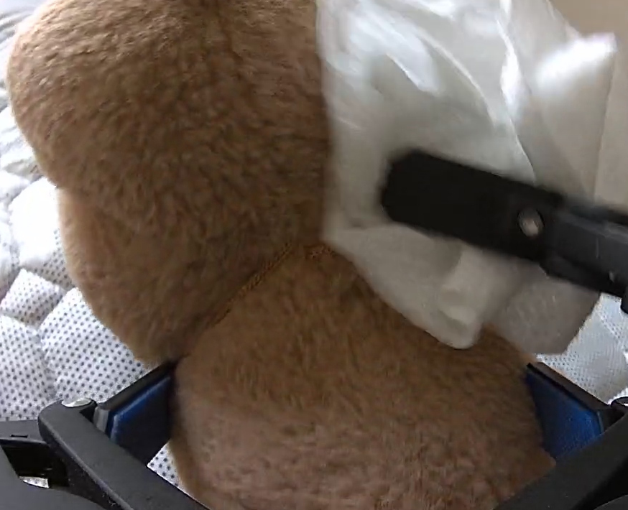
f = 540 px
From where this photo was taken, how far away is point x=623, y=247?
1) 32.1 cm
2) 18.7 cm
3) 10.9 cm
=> 3)
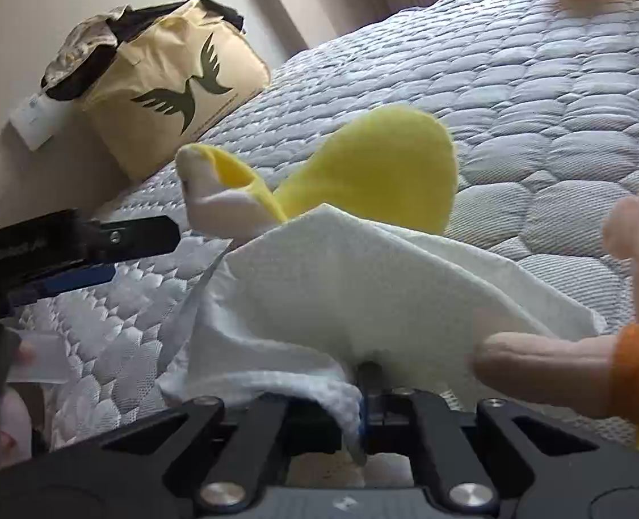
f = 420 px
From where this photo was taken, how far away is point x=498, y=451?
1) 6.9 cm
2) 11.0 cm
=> 1)
